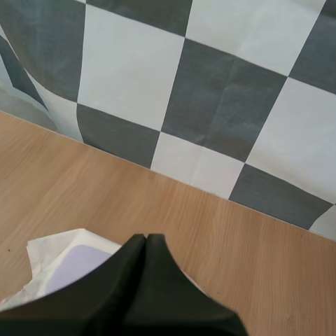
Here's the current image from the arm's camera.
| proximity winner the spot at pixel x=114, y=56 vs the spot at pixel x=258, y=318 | spot at pixel x=258, y=318 |
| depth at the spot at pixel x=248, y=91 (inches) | 15.3 |
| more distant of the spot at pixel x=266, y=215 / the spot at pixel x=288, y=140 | spot at pixel x=266, y=215 |
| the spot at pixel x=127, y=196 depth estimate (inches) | 18.2 |
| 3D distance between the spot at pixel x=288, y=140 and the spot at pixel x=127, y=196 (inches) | 10.7 |
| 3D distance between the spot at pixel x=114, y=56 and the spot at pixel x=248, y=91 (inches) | 8.5 |
